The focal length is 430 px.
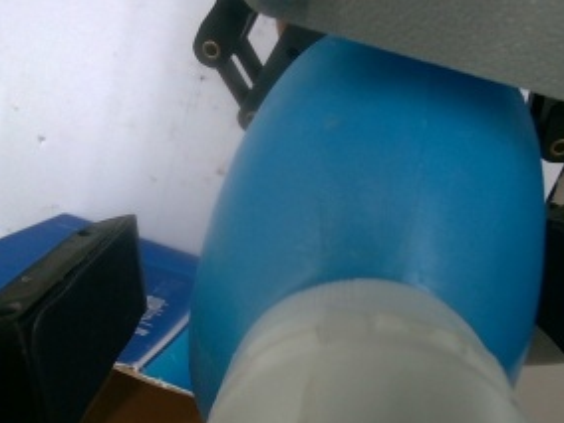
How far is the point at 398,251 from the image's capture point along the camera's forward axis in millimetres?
64

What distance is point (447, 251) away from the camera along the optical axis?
0.213 feet

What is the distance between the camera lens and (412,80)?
7.3 centimetres

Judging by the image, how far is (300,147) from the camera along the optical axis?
7.4 cm

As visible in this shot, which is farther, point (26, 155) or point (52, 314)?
point (26, 155)

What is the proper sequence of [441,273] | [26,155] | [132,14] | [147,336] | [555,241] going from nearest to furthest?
[441,273] < [555,241] < [147,336] < [132,14] < [26,155]

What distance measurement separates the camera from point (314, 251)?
6.8cm

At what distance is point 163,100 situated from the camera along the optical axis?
0.350 metres

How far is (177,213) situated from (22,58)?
0.581 ft

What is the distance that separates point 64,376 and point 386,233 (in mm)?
55

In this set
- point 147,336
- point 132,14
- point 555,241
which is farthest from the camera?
point 132,14

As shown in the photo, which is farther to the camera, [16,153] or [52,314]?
[16,153]

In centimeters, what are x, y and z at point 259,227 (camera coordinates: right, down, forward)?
(-0.4, 0.3, 7.4)

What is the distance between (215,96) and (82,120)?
0.115 m

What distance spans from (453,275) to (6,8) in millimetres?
407

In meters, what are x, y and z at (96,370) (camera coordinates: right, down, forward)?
(-0.033, 0.029, 0.078)

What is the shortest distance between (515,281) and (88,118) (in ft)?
1.188

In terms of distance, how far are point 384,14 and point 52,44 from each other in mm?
365

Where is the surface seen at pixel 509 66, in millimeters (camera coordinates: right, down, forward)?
(32, -20, 59)

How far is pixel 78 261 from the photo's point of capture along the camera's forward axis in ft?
0.249

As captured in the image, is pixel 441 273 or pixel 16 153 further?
pixel 16 153

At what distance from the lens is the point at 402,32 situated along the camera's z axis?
0.197 feet

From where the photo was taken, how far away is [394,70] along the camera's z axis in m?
0.074
